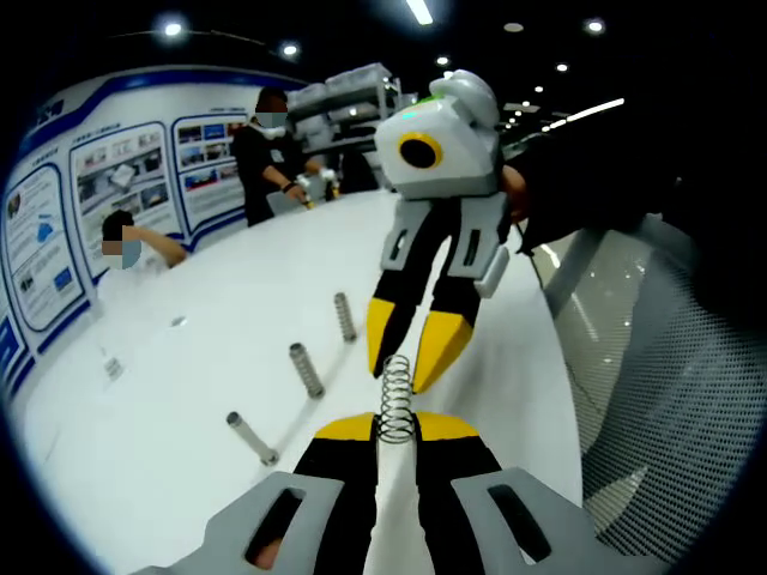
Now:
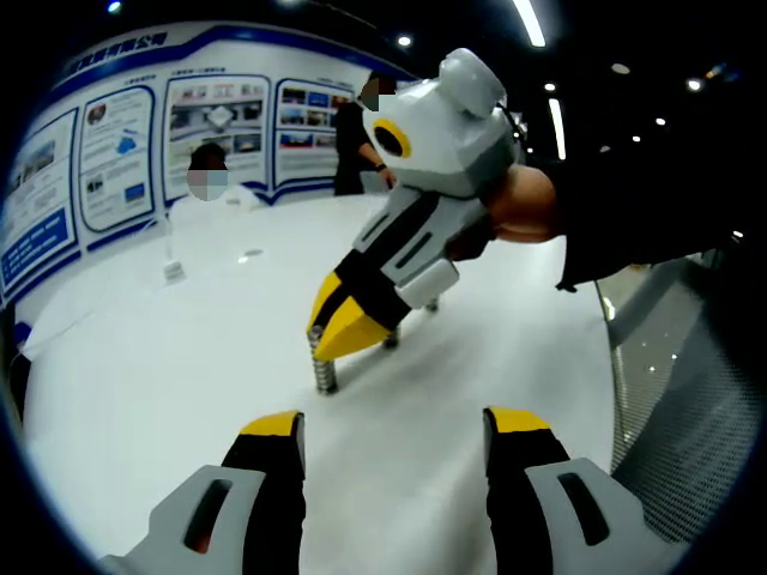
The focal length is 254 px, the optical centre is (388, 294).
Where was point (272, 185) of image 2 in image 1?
[187, 231]
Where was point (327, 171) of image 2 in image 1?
[236, 203]
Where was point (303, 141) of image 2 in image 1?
[208, 178]
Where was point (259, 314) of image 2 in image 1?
[194, 392]
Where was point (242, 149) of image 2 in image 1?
[151, 203]
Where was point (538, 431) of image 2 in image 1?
on the gripper
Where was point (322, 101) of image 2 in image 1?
[218, 131]
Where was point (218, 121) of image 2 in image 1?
[122, 181]
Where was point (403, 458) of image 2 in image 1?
hidden
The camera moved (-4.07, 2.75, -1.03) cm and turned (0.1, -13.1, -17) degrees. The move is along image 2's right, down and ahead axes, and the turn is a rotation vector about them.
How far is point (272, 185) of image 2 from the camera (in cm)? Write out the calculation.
In image 1: (187, 231)
Lens distortion: too large to triangulate
Depth ≈ 200.4 cm
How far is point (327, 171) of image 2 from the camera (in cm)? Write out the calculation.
In image 1: (236, 203)
Lens distortion: too large to triangulate
Depth ≈ 239.9 cm
